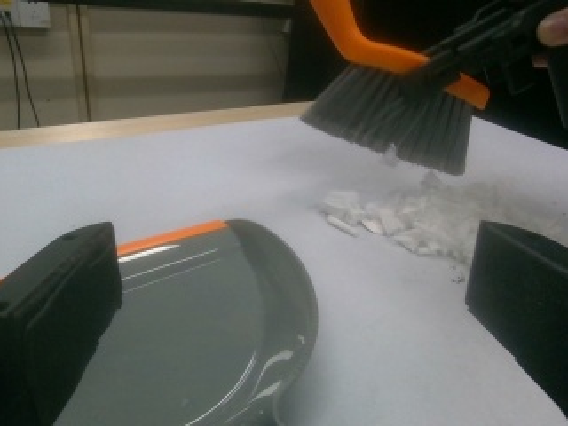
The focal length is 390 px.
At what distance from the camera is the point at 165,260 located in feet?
0.774

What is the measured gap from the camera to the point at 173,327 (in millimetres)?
196

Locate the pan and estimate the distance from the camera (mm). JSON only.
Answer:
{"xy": [199, 311], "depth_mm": 209}

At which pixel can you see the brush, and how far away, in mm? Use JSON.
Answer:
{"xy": [393, 107], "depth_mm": 297}

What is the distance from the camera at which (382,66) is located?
11.37 inches

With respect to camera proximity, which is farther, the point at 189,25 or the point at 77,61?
the point at 189,25

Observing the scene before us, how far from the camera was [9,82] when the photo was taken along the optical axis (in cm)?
113.6

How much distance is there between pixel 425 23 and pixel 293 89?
567mm

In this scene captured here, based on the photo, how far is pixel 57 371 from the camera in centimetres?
6.0

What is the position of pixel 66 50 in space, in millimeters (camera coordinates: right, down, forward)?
(-715, -535, 1210)

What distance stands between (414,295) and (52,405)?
23.1cm

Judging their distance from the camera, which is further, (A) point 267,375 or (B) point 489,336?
(B) point 489,336

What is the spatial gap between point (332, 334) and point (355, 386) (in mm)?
31

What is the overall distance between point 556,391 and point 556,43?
0.251 metres

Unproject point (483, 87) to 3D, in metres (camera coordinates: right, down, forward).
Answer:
(0.146, -0.092, 0.293)

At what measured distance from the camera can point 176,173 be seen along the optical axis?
0.338 metres

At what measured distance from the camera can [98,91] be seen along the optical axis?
1348 mm

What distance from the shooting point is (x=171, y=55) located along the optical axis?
1.458 metres

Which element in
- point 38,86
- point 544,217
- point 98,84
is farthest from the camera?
point 98,84
